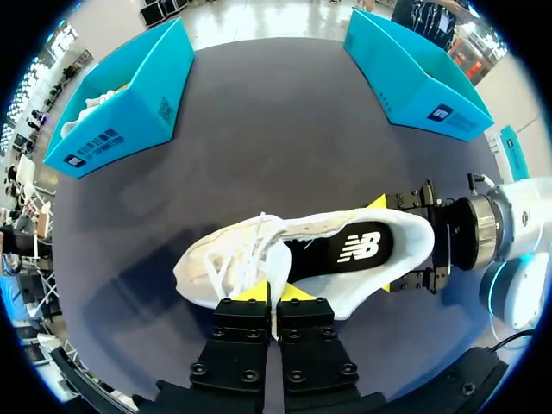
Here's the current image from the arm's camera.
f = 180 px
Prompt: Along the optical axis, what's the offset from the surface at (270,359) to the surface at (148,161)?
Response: The front-to-back separation from the surface at (270,359) back to the surface at (148,161) is 5.6 cm.

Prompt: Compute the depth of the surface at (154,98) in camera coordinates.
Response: From the viewpoint of this photo, the surface at (154,98) is 19.3 cm away.

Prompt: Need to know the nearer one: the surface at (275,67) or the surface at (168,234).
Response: When the surface at (275,67) and the surface at (168,234) are compared by distance to the camera, the closer is the surface at (168,234).

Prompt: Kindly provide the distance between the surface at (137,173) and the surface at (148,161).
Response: The surface at (137,173) and the surface at (148,161) sit about 3.2 cm from each other.

